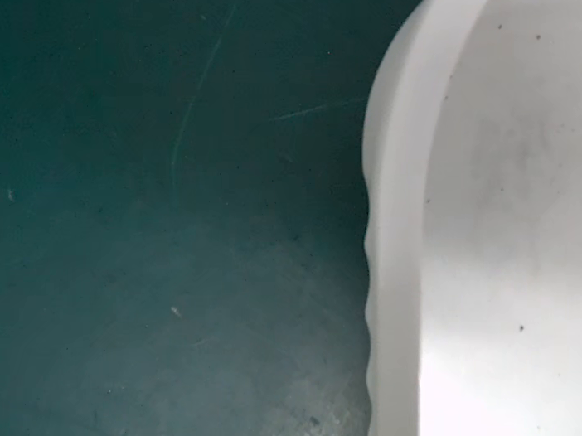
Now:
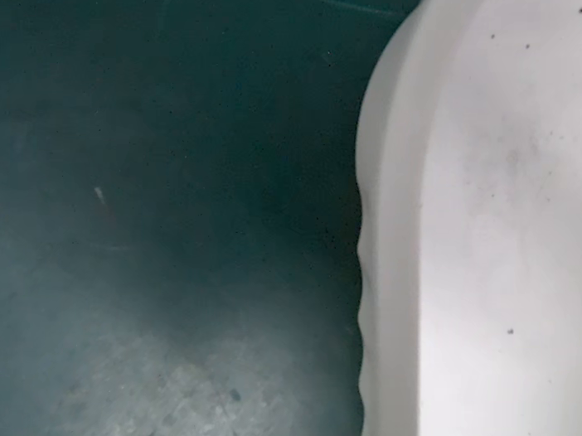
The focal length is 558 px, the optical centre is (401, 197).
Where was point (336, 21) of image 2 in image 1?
[287, 132]
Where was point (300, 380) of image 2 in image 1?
[358, 395]
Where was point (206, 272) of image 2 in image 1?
[262, 339]
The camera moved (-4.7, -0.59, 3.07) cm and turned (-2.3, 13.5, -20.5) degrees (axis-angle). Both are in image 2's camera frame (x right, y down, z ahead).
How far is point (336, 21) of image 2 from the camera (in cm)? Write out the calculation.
Match in image 1: (287, 132)
Lens distortion: small, but non-square pixels can throw off triangulation
Depth by eye ≈ 12.3 cm
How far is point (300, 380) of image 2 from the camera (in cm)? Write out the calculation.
Match in image 1: (358, 395)
Lens distortion: small, but non-square pixels can throw off triangulation
Depth by eye ≈ 13.6 cm
